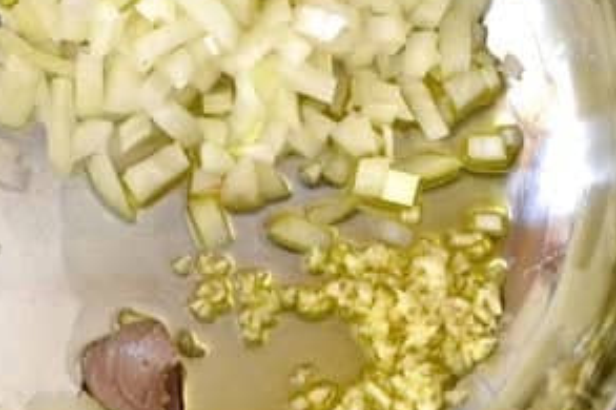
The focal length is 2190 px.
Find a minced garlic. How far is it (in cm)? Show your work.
Position in the image: (385, 324)
Edges: (196, 316), (499, 324)
Span in pixels = √((499 − 196)² + (324 − 316)²) = 303 px
Physical span ≈ 6.6 cm
Depth = focal length × physical span / span in pixels = 2190 × 6.6 / 303 = 47.7 cm
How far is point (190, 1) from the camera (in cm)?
48.6
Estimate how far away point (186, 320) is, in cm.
48.4
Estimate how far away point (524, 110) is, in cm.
49.8
